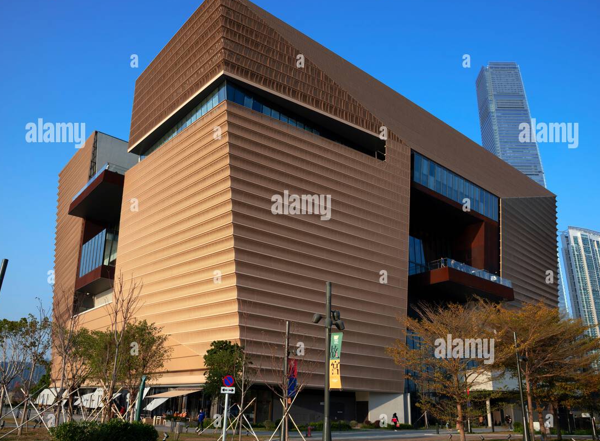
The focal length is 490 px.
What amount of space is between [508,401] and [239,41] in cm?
4445

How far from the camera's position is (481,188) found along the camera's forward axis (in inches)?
2756

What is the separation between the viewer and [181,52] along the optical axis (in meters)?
53.0

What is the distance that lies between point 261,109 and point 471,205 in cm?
3472

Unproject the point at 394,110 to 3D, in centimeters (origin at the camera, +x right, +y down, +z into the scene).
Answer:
(1177, -1374, 6114)

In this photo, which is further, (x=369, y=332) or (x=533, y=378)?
(x=369, y=332)

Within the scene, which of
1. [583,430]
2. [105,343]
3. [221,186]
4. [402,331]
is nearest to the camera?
[105,343]

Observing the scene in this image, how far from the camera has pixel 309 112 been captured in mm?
50353

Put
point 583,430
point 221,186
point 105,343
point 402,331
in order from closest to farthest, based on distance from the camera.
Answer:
point 105,343, point 221,186, point 402,331, point 583,430

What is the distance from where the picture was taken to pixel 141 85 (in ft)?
203

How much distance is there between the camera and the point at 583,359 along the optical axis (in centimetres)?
3654

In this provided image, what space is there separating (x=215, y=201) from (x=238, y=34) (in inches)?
644

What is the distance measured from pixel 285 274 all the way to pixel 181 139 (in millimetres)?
17510

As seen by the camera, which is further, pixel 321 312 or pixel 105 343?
pixel 321 312

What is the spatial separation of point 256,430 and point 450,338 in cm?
1718

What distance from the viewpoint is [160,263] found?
48789 mm

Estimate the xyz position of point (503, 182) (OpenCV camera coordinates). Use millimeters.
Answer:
(31531, -5825, 75644)

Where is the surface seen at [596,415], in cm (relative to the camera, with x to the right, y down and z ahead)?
(4246, 2787, 6899)

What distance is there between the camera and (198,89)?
157 feet

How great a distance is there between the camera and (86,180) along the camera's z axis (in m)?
70.2

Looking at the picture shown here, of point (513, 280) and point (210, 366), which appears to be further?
point (513, 280)

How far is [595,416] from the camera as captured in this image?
229ft

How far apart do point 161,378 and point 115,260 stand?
2174 centimetres
